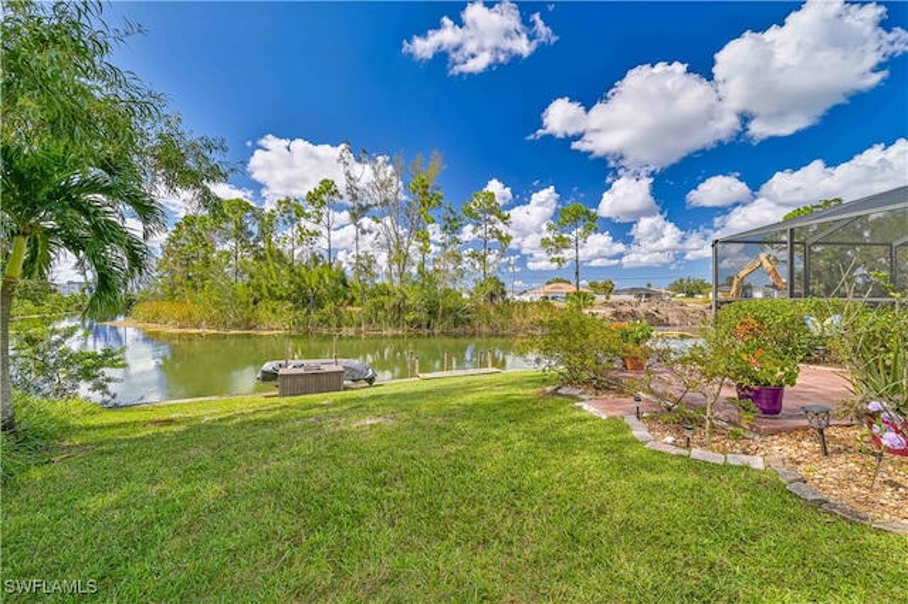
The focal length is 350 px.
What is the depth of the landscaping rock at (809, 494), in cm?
199.5
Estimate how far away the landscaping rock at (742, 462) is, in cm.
240.8
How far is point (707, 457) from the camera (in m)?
2.50
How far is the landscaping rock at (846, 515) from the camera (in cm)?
181.4
